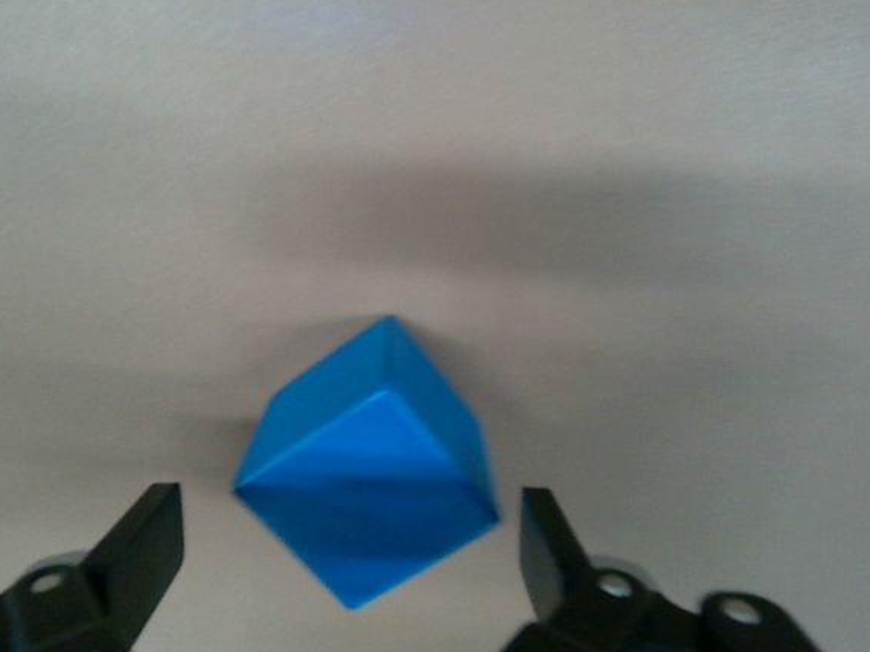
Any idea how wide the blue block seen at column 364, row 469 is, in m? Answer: Roughly 0.063 m
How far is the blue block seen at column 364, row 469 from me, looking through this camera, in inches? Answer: Roughly 5.6 in
